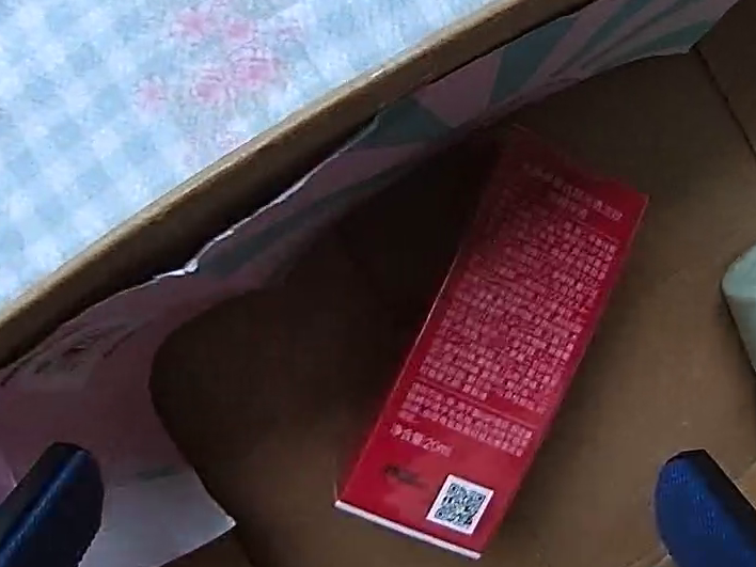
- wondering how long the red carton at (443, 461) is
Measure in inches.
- Somewhere around 3.9 inches.
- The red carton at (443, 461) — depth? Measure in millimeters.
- Its depth is about 153 millimeters.
